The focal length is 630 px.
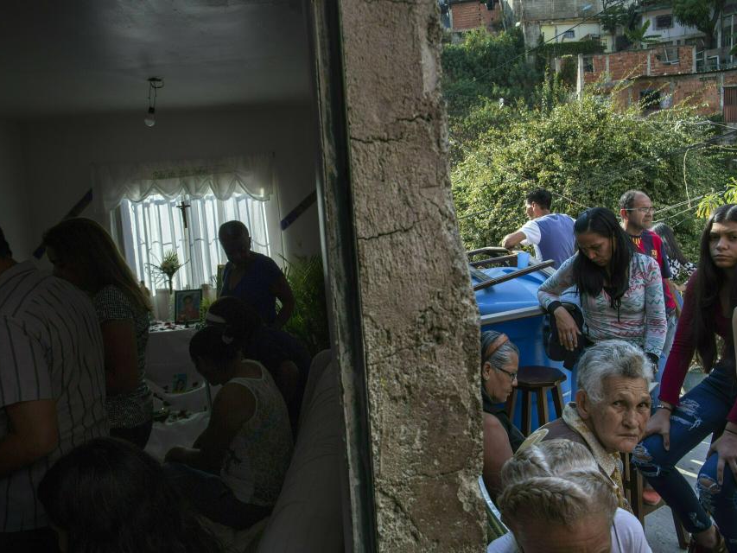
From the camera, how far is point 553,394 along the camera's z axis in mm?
3498

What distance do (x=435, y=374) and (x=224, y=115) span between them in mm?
7546

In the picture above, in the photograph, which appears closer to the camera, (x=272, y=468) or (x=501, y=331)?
(x=272, y=468)

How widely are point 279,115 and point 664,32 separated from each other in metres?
37.4

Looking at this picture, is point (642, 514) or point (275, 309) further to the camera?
point (275, 309)

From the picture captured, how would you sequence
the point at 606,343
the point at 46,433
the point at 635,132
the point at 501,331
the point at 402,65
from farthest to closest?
the point at 635,132, the point at 501,331, the point at 606,343, the point at 46,433, the point at 402,65

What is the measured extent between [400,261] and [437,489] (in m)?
0.49

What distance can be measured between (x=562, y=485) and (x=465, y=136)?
796 inches

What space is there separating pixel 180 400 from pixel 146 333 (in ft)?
10.0

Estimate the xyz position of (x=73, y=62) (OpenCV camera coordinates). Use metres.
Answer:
(-2.45, -1.78, 5.30)

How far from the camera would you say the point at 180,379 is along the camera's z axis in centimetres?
627

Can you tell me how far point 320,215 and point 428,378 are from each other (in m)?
0.49

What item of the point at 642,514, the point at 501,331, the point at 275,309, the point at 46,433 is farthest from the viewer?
the point at 275,309

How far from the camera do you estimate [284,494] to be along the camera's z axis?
2.23 meters

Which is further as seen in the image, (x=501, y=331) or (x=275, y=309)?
(x=275, y=309)

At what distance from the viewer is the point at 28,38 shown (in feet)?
14.9

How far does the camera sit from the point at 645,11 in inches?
1497

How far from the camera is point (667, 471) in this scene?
2689 mm

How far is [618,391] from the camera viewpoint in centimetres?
226

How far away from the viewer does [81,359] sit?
7.16 ft

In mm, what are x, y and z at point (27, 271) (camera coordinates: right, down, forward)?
(-1135, -16, 2127)

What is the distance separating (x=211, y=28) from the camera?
4.56m

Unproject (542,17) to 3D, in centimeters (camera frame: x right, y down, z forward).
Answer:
(1039, -1547, 3770)
